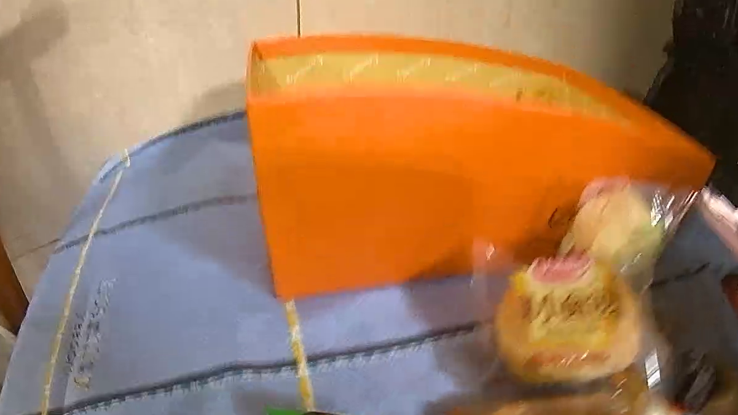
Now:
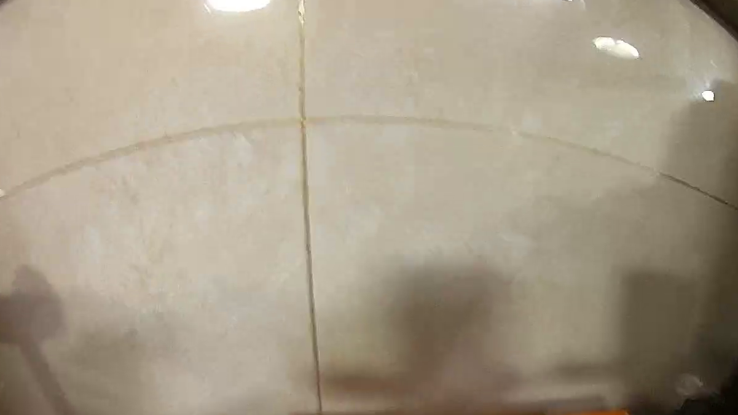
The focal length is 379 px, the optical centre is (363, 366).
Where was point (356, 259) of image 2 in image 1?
out of view
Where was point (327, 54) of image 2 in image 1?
out of view
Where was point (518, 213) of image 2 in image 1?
out of view
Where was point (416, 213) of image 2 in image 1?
out of view
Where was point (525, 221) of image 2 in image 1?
out of view
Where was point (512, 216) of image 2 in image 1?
out of view
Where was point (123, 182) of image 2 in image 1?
out of view
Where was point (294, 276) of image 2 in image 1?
out of view
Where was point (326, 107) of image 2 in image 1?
out of view
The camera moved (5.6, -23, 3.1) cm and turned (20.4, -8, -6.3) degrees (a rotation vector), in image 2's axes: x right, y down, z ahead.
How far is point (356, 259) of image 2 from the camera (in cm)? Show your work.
Same point in image 1: out of view, so can't triangulate
Depth by eye ≈ 26.0 cm
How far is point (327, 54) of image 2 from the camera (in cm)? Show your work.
Same point in image 1: out of view, so can't triangulate
Depth by eye ≈ 17.6 cm
